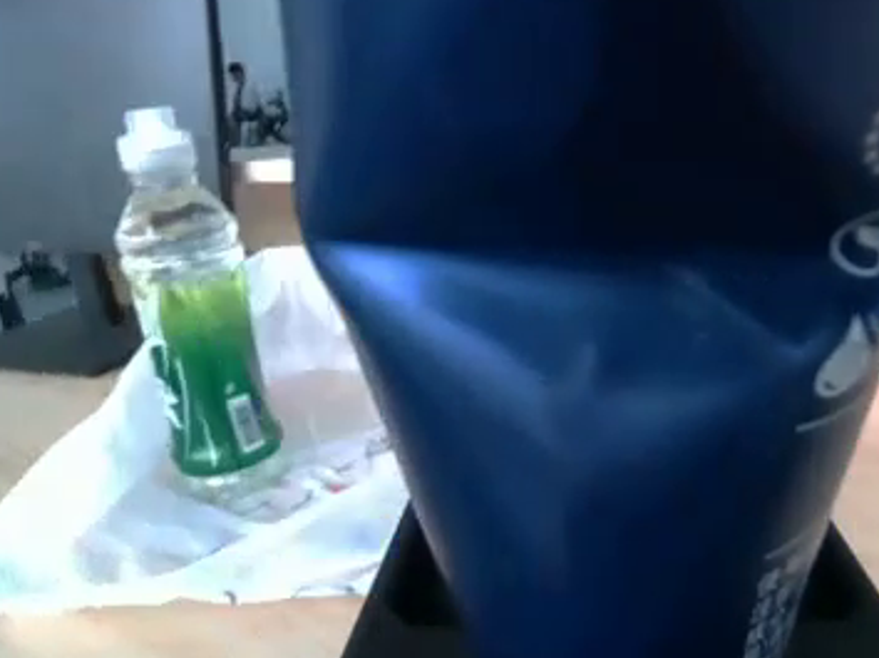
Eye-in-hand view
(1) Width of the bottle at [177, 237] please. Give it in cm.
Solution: 6.5cm
